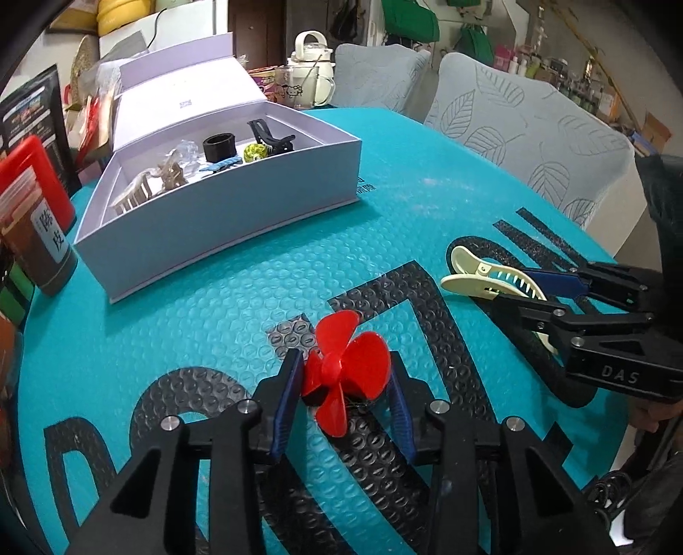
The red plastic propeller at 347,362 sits 99 millimeters from the camera.
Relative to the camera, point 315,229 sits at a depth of 193 millimeters.
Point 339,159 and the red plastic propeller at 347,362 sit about 150 millimeters from each other.
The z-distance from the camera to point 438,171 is 278 millimeters.
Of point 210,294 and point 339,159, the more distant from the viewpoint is point 339,159.
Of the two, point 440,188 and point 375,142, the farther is point 375,142.
